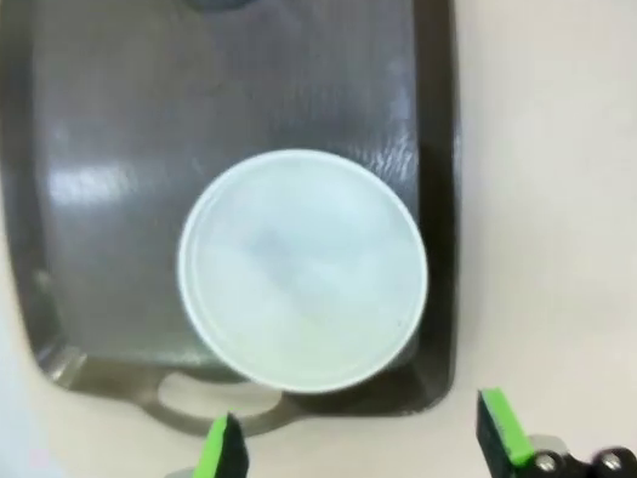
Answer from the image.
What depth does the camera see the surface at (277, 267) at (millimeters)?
About 222 mm.

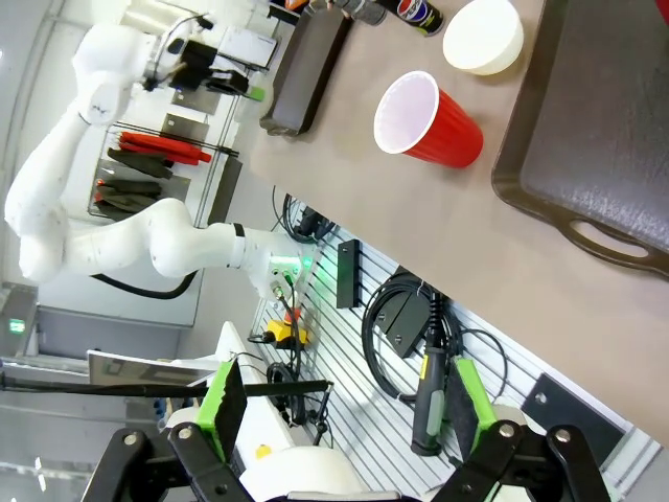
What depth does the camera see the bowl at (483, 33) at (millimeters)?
About 372 mm.

